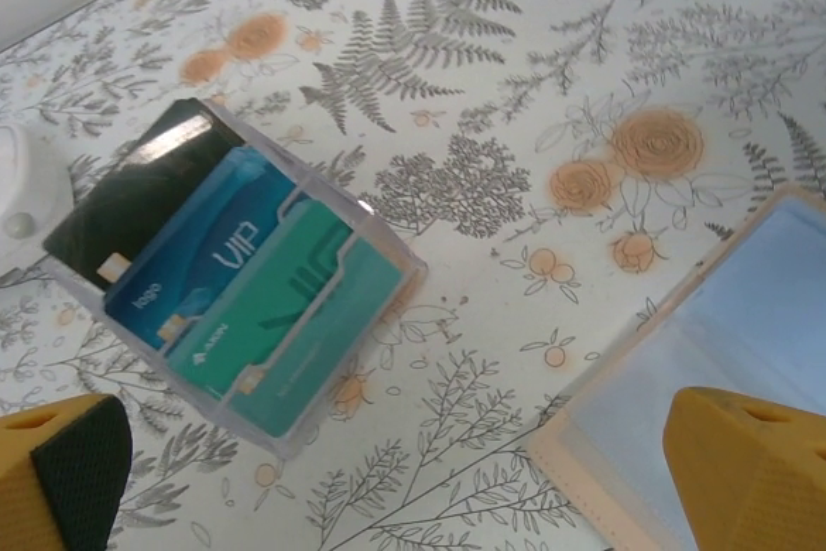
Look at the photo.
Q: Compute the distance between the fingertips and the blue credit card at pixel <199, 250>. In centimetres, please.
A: roughly 16.2 cm
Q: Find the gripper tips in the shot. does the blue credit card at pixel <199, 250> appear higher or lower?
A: higher
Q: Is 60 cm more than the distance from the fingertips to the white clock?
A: yes
